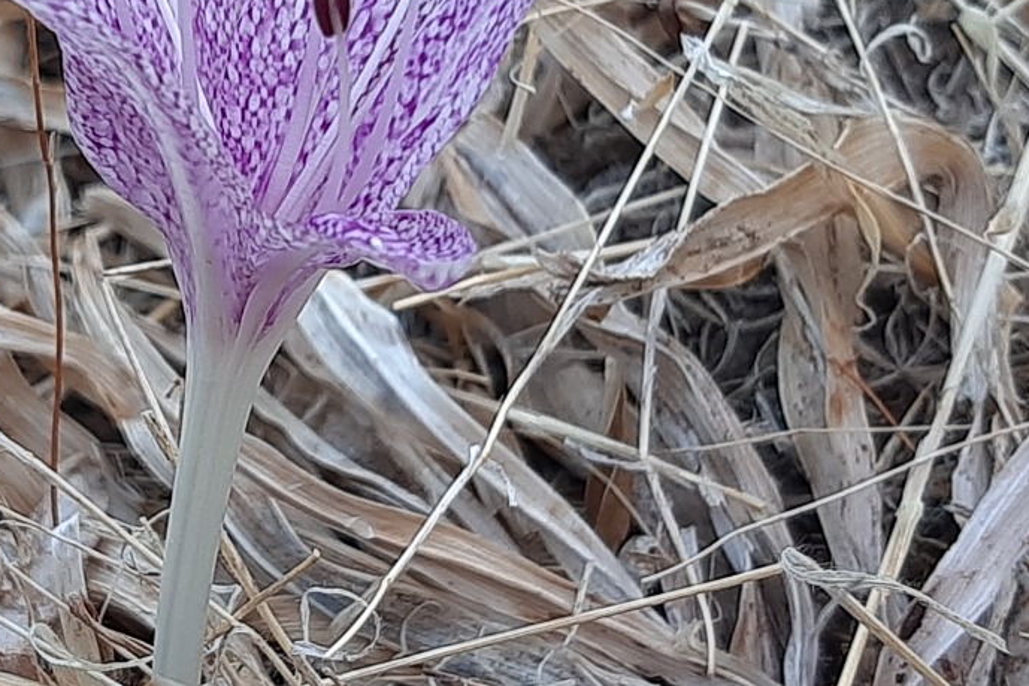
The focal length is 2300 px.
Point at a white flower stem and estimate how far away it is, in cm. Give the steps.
Position in the image: (200, 496)
Opposite edges: (171, 680), (227, 344)
Size in pixels = sqrt((227 - 171)^2 + (680 - 344)^2) = 341 px
Actual size: about 3.3 cm
Depth = focal length * actual size / size in pixels = 2300 * 3.3 / 341 = 22.3 cm
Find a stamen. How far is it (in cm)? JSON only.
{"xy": [409, 9], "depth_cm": 21.9}
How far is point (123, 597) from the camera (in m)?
0.280
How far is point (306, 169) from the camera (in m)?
0.222
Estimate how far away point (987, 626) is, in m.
0.287
